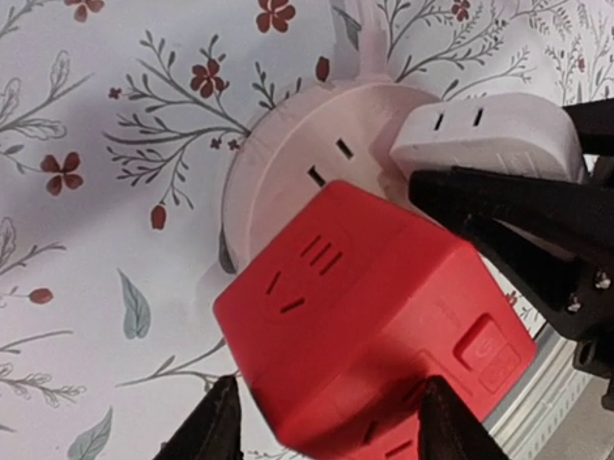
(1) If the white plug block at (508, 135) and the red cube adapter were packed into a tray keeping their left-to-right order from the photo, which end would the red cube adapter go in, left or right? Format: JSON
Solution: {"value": "left"}
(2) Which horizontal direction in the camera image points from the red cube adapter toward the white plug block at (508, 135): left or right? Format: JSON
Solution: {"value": "right"}
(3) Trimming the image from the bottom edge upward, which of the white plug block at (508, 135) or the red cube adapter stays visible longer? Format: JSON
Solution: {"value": "the white plug block"}
